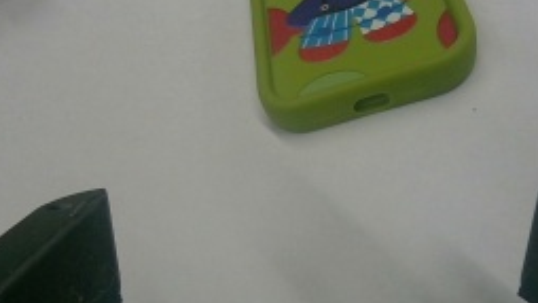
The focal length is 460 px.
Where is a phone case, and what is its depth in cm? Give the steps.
Position in the image: (365, 26)
Endpoints: (254, 49), (474, 33)
Size in pixels = √((474 − 254)² + (49 − 33)²) = 221 px
Physical size ≈ 7.7 cm
Depth = focal length × physical size ÷ size in pixels = 460 × 7.7 ÷ 221 = 16.0 cm
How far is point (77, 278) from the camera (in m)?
0.077
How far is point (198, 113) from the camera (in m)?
0.188
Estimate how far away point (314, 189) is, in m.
0.154
